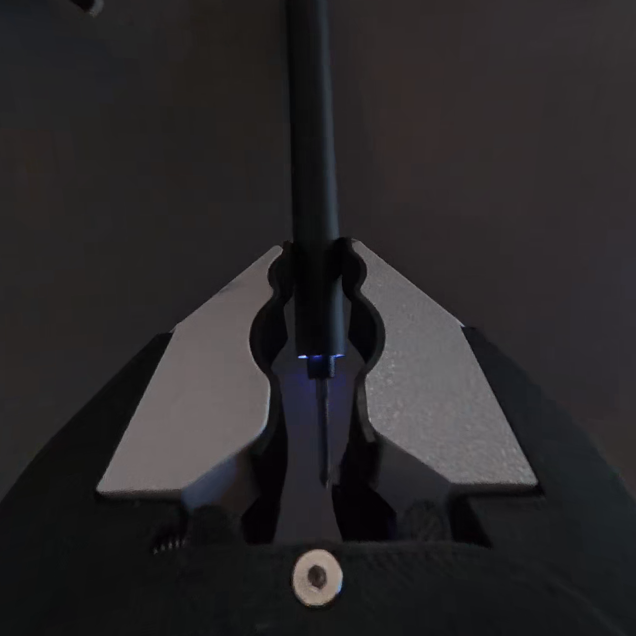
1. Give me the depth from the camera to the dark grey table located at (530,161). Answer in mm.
Estimated at 177 mm.
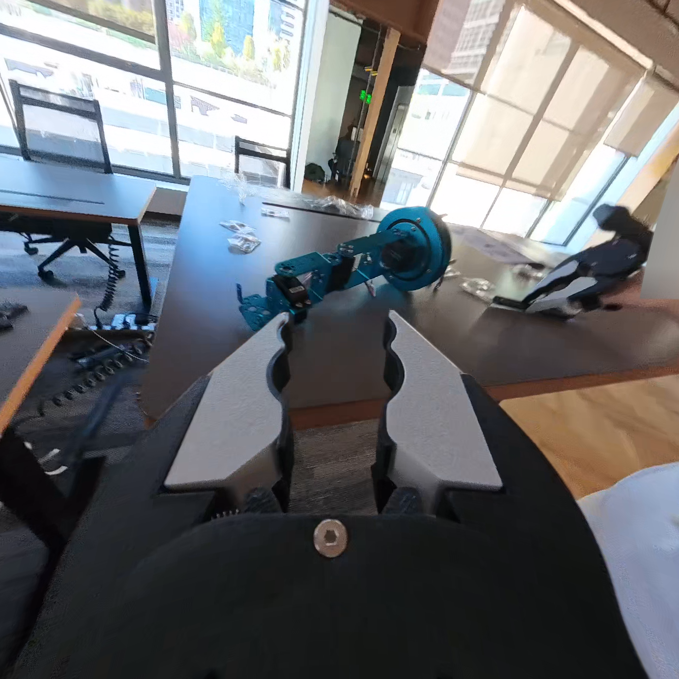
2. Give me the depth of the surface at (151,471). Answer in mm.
Estimated at 65 mm.
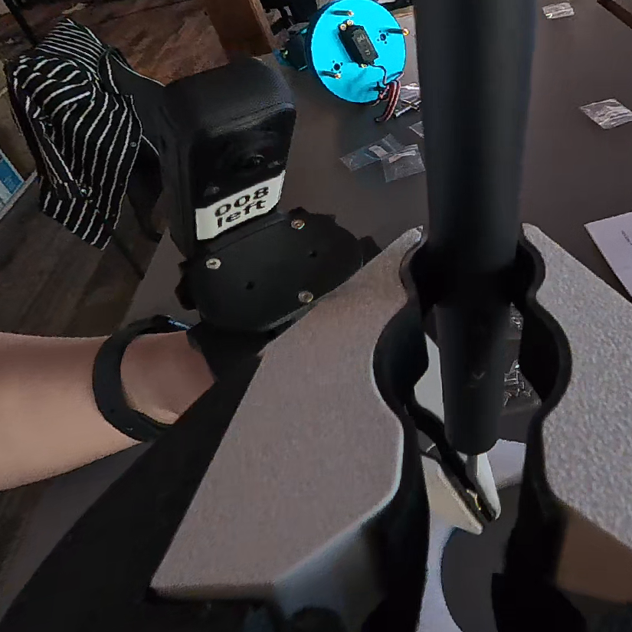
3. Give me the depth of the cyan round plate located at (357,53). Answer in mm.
Estimated at 732 mm.
